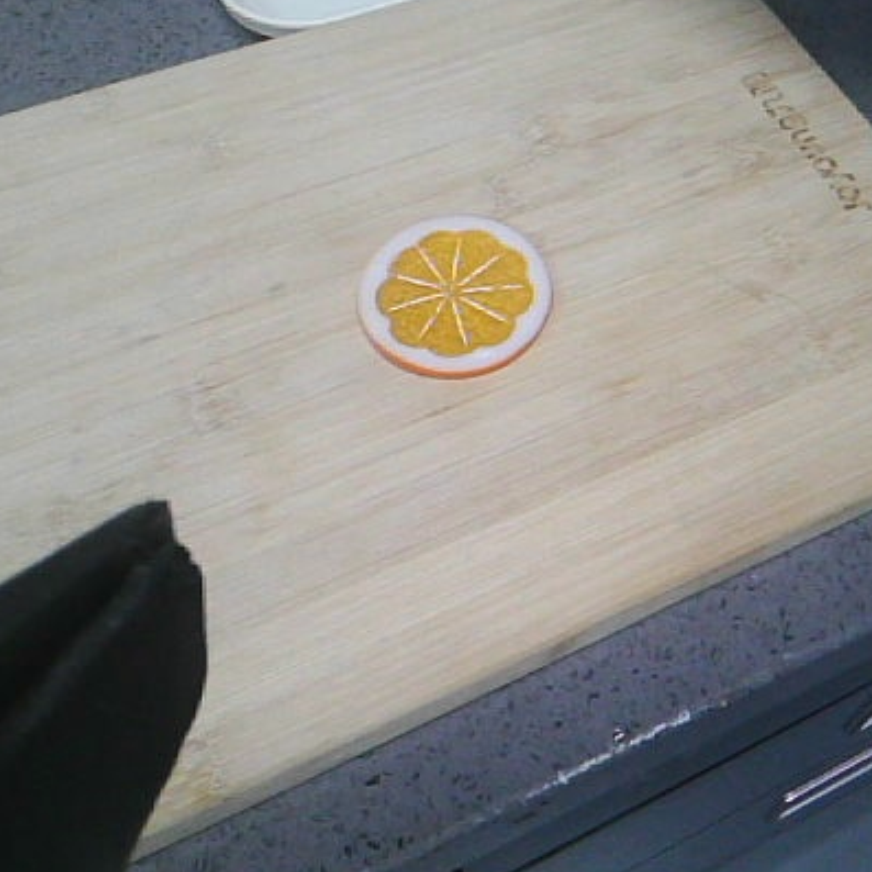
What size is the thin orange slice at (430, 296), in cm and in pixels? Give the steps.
Actual span ≈ 5.6 cm
Opposite edges: (359, 296), (550, 296)
Apparent span = 550 - 359 = 191 px
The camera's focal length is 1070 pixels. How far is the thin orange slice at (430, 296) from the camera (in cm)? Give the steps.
Depth = focal length × actual span / apparent span = 1070 × 5.6 / 191 = 31.4 cm
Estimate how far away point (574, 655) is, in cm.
27.9
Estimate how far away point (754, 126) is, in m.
0.365
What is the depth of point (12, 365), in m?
0.303
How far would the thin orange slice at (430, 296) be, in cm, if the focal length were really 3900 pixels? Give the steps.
Depth = focal length × actual span / apparent span = 3900 × 5.6 / 191 = 114.3 cm
